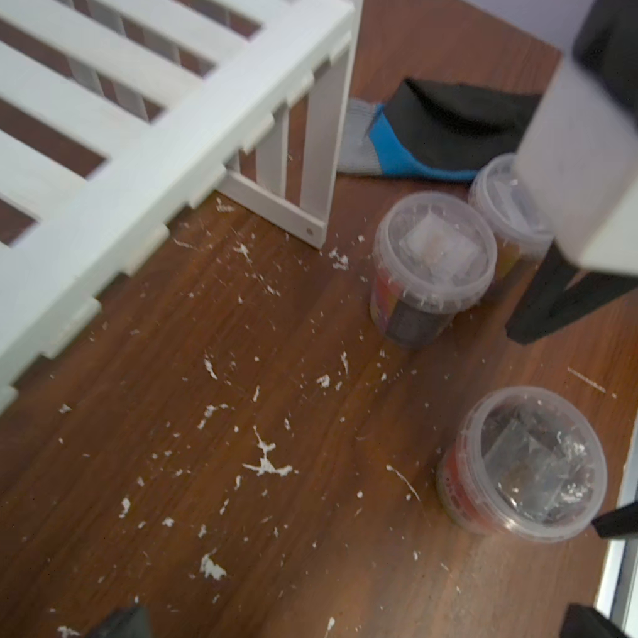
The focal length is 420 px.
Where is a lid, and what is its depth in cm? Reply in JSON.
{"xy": [435, 241], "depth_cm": 24.8}
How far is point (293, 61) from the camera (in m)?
0.162
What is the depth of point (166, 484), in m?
0.228
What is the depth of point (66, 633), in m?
0.196
